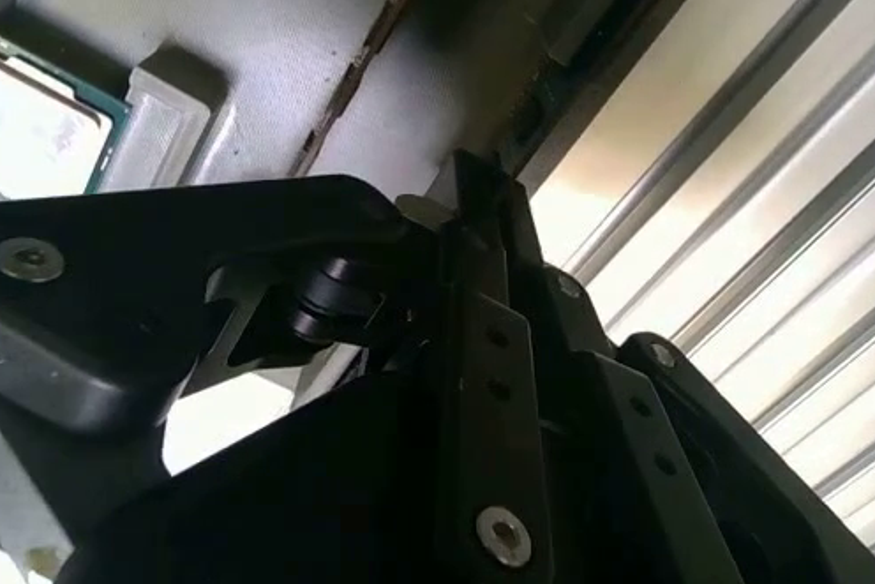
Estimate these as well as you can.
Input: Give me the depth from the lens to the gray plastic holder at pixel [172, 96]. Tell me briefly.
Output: Approximately 14.4 centimetres.
